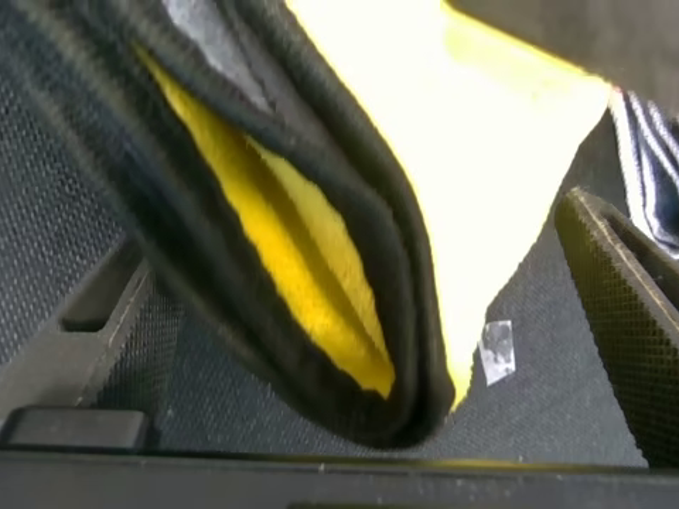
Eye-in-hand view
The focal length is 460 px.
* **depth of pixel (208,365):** 13.0 centimeters
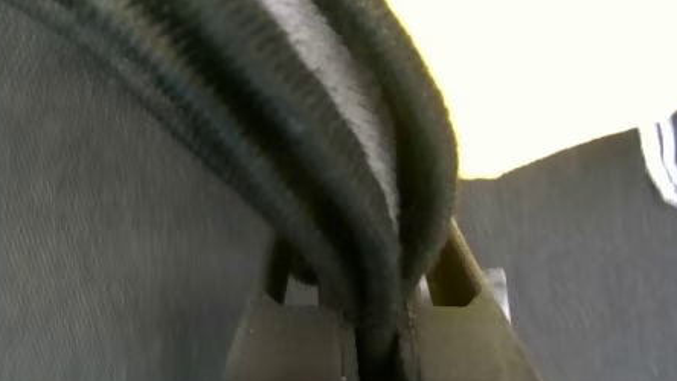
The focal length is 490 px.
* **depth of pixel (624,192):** 23.2 centimeters
